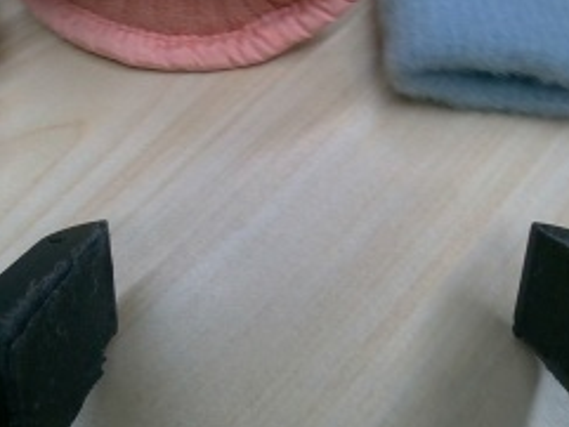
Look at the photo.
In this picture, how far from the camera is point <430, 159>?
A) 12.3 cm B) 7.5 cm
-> A)
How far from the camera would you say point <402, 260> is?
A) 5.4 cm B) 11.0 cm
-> B)
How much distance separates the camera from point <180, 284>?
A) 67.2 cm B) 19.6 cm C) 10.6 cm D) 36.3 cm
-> C)
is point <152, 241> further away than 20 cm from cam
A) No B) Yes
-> A)
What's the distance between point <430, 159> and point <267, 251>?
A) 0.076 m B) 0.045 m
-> B)
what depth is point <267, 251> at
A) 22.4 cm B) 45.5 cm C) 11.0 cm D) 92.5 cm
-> C)
